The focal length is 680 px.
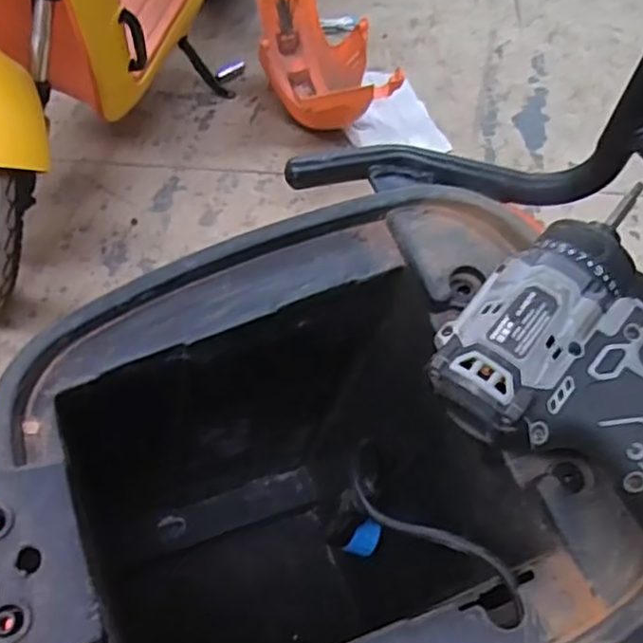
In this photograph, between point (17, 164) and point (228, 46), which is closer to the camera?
point (17, 164)

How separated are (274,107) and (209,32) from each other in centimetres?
41.8

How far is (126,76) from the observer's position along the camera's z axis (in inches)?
46.12

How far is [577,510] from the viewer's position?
0.982 ft

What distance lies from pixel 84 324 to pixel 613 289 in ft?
0.841

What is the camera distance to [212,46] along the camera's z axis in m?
1.796

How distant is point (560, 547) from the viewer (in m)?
0.295

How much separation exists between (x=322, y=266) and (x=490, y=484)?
143 mm

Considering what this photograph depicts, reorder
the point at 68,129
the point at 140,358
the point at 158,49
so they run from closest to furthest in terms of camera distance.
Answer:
the point at 140,358
the point at 158,49
the point at 68,129

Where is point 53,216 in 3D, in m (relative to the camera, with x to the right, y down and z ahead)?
(-0.531, -0.208, 1.350)

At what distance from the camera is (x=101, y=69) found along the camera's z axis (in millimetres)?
1105

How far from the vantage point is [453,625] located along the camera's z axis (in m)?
0.284

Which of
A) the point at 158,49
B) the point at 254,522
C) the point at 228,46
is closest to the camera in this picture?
the point at 254,522

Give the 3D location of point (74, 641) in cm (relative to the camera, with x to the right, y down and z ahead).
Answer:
(-10.0, 12.9, 27.3)

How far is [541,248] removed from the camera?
30.3 cm

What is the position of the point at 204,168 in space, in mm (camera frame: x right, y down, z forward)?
(-246, -322, 1430)

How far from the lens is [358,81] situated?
154.1 cm

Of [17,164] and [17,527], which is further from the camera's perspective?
[17,164]

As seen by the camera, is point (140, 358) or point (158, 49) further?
point (158, 49)

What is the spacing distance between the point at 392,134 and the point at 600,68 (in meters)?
0.599

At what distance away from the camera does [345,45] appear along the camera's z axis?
1.573 meters

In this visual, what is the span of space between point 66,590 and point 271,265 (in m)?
0.187

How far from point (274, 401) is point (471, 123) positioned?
1.287 meters
